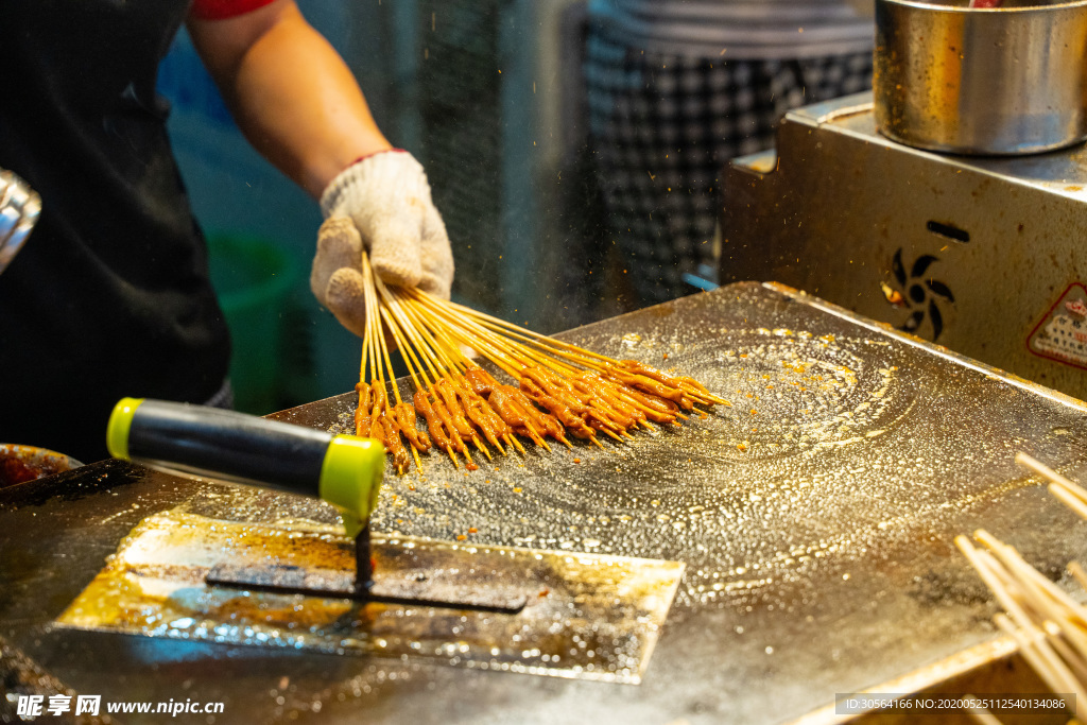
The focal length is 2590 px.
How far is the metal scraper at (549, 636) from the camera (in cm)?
113.7
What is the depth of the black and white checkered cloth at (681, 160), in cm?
224.2
